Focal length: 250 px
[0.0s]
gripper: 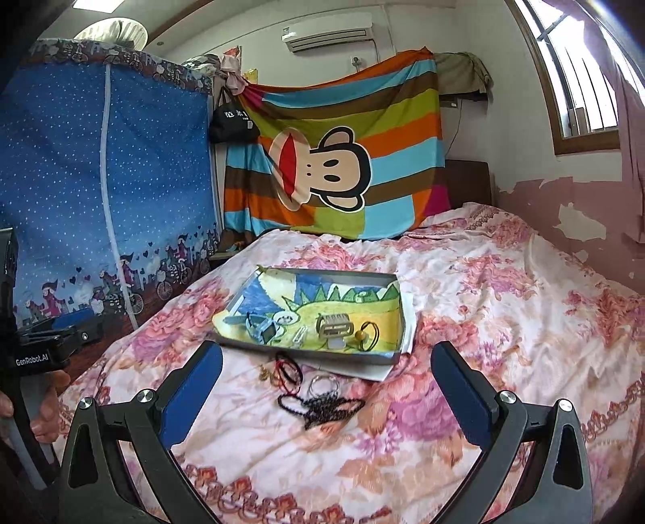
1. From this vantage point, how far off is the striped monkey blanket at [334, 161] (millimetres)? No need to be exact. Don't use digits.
One thousand five hundred ninety-two millimetres.
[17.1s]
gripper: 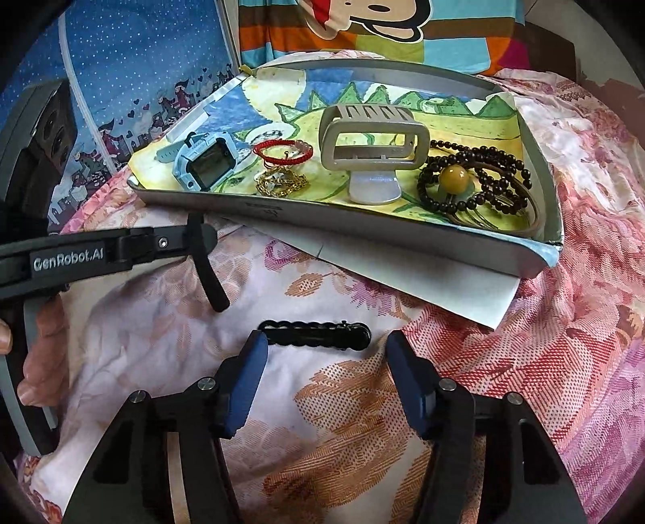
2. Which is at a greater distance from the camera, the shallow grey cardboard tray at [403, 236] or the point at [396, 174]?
The point at [396, 174].
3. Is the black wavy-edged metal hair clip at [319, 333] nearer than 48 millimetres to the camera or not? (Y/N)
N.
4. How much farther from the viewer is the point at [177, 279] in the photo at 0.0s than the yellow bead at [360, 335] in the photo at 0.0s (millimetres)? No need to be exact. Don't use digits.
Six hundred eighty-four millimetres.
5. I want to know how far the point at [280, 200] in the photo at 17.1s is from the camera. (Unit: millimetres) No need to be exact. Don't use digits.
One hundred eighteen millimetres.
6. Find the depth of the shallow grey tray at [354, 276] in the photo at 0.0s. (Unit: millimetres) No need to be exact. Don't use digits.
Five hundred eighty-nine millimetres.
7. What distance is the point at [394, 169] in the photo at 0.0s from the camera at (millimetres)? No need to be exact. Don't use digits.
One thousand four hundred forty-nine millimetres.
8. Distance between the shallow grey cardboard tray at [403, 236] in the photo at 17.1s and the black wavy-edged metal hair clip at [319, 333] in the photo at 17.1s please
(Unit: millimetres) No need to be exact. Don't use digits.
Sixty-three millimetres.
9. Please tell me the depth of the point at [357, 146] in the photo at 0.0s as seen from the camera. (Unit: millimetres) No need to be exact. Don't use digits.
One thousand five hundred seventy-one millimetres.
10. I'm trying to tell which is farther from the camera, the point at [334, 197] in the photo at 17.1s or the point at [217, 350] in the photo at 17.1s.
The point at [334, 197] in the photo at 17.1s.
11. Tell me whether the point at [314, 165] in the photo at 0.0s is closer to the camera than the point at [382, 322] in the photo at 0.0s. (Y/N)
N.
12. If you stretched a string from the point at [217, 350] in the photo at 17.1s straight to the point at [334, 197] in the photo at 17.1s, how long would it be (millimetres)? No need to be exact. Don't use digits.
One hundred thirteen millimetres.
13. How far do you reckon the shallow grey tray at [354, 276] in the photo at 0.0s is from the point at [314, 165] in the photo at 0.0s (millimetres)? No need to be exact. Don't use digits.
One thousand two hundred fifty millimetres.
